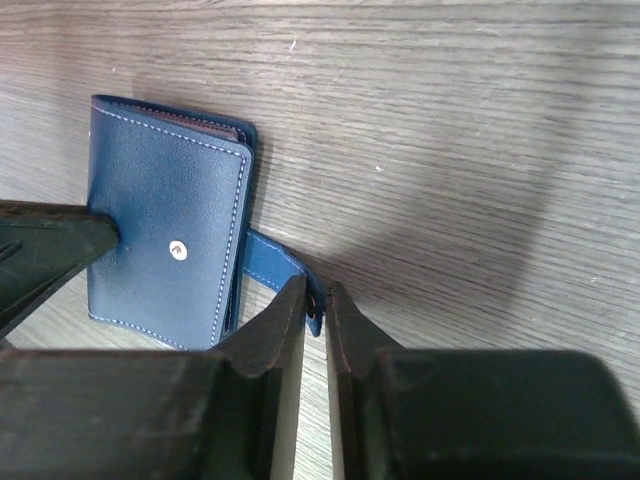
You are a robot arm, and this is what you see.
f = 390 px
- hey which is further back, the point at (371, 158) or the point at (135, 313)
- the point at (135, 313)
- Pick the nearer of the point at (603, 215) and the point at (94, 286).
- the point at (603, 215)
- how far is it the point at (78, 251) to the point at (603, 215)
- 18.9 cm
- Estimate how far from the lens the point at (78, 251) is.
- 16.6 cm
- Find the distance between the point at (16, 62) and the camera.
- 23.2 cm
